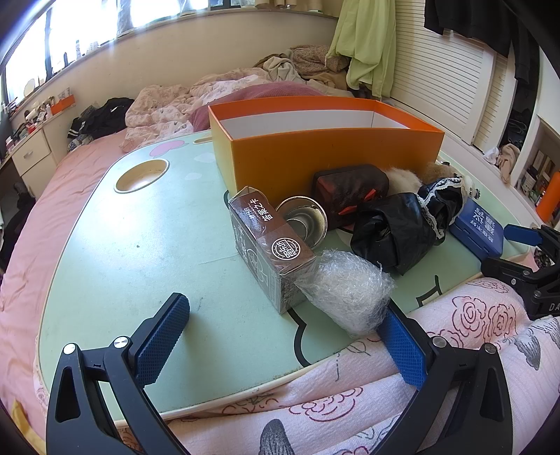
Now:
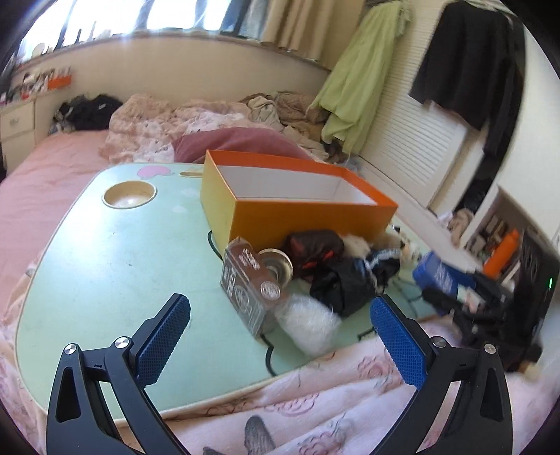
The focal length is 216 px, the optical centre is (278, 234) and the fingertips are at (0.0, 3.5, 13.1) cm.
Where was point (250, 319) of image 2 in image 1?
[269, 291]
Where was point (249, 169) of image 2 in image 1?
[261, 116]
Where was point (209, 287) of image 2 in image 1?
[223, 255]
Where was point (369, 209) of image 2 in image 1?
[413, 135]
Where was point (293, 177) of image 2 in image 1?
[317, 116]
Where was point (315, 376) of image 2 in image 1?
[360, 364]
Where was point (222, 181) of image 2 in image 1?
[221, 130]
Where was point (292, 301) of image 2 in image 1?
[322, 262]
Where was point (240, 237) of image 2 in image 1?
[249, 187]
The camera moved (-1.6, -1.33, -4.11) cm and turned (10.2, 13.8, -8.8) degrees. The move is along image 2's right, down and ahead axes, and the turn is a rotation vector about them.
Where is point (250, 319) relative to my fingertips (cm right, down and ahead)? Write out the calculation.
Match in image 1: (269, 291)
Lens distortion: small
With the camera's turn undone = (269, 291) rotated by (-10.2, -13.8, 8.8) degrees = (200, 332)
Shift in x = 200 - 250 = -50 px
Pixels from centre = 200 - 278 = -78 px
Depth = (focal length * move right - pixels from centre * move ahead) / shift = (216 * (-1.6) - (-78) * (-4.11)) / (-50) = (-345.6 - 320.58) / (-50) = -666.18 / (-50) = 13.3 cm
Right of the camera ≈ -1.8 cm
Down from the camera ≈ 5.5 cm
From the fingertips = (right, down, depth) - fingertips = (-1.8, 5.5, 13.3) - (0.0, 3.5, 13.1) = (-1.8, 2.0, 0.2) cm
Would closing now pinch that exact spot? no
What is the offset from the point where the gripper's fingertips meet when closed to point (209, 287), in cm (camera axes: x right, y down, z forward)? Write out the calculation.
Match in image 1: (223, 255)
Lens distortion: small
With the camera's turn undone = (223, 255) rotated by (-10.2, -13.8, 8.8) degrees = (154, 285)
Shift in x = 154 - 209 = -55 px
Pixels from centre = 154 - 278 = -124 px
Depth = (focal length * move right - pixels from centre * move ahead) / shift = (216 * (-1.6) - (-124) * (-4.11)) / (-55) = (-345.6 - 509.64) / (-55) = -855.24 / (-55) = 15.5 cm
Right of the camera ≈ -5.3 cm
Down from the camera ≈ 4.0 cm
From the fingertips = (right, down, depth) - fingertips = (-5.3, 4.0, 15.5) - (0.0, 3.5, 13.1) = (-5.3, 0.5, 2.4) cm
Would closing now pinch that exact spot? no
